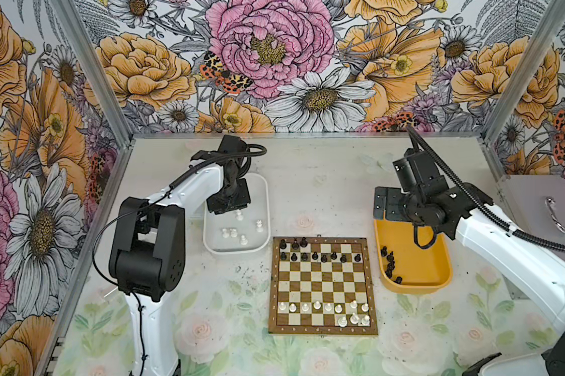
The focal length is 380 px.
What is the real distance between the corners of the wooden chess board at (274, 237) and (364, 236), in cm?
23.2
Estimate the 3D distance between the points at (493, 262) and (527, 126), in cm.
74.1
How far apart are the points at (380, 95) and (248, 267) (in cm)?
64.8
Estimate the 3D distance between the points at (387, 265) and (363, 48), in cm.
58.4
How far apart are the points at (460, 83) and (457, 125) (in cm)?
18.3
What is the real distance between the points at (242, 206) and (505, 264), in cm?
58.3
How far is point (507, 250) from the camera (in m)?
0.500
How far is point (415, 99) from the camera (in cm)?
119.1
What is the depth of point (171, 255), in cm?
54.4
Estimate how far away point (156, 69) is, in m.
1.099
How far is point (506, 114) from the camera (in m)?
1.201
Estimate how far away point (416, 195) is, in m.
0.653
